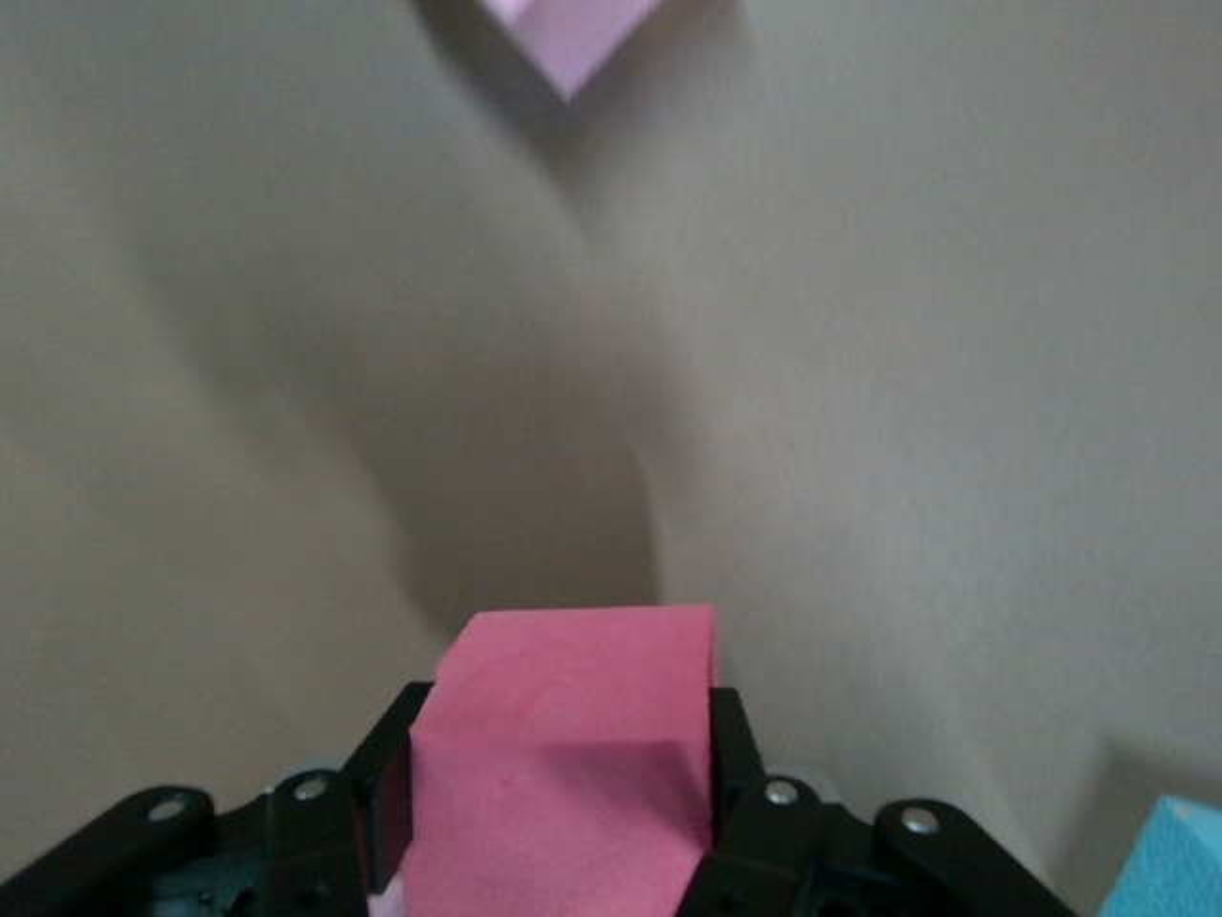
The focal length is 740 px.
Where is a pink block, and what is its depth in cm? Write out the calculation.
Pixel: (562, 791)
Endpoints: (413, 761), (709, 761)
Span in pixels = 709 − 413 = 296 px
True span ≈ 5.2 cm
Distance = focal length × true span / span in pixels = 740 × 5.2 / 296 = 13.0 cm
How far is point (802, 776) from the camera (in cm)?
23.4
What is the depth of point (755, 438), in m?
0.215
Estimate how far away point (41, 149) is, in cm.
21.9
